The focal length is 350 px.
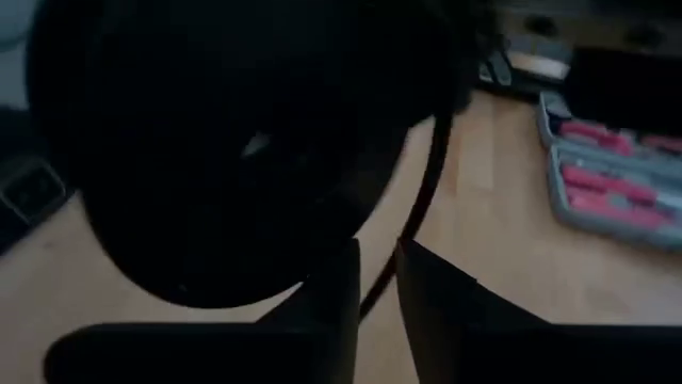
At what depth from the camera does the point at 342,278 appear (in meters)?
0.076

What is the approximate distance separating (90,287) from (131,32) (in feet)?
0.991

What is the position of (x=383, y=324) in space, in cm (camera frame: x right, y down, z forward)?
(3.3, 10.9, 29.1)

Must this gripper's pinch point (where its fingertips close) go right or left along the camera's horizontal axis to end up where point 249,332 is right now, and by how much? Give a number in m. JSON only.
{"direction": "left", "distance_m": 0.020}

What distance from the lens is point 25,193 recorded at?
0.303 m

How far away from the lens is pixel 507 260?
34.6 cm

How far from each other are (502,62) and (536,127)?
132mm

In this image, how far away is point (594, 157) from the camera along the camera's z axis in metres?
0.441

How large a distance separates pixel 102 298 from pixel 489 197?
0.396 meters

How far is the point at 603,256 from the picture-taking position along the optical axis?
36.2 cm

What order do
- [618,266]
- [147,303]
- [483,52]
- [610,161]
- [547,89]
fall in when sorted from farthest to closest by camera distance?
[547,89], [610,161], [618,266], [147,303], [483,52]

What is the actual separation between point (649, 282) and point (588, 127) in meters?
0.236

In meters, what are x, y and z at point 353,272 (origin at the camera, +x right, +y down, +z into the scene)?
(0.002, 0.018, 0.082)

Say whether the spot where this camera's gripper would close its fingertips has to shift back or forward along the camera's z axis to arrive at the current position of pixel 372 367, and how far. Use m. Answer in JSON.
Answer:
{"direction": "forward", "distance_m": 0.158}

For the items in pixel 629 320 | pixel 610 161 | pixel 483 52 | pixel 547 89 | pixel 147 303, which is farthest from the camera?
pixel 547 89

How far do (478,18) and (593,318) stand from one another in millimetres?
331

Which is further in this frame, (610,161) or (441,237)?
(610,161)

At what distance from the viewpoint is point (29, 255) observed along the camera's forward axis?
30.1 centimetres

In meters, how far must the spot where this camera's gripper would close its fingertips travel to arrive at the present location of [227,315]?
0.218

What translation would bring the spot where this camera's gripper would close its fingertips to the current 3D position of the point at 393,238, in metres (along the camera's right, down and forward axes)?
(0.040, 0.026, 0.243)

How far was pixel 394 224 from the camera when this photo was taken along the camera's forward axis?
364 mm

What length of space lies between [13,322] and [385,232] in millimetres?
315

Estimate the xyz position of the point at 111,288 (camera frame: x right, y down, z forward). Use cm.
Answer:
(-19.5, 7.9, 28.8)

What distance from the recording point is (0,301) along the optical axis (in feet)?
0.894

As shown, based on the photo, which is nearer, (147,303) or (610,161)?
(147,303)

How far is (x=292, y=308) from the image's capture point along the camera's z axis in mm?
64
